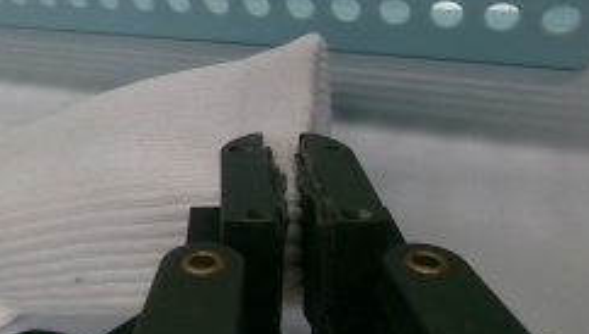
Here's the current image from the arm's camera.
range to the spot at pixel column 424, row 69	17.9 cm.
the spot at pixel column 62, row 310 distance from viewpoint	12.1 cm.
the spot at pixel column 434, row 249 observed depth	7.5 cm.
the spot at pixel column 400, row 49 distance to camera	17.7 cm.
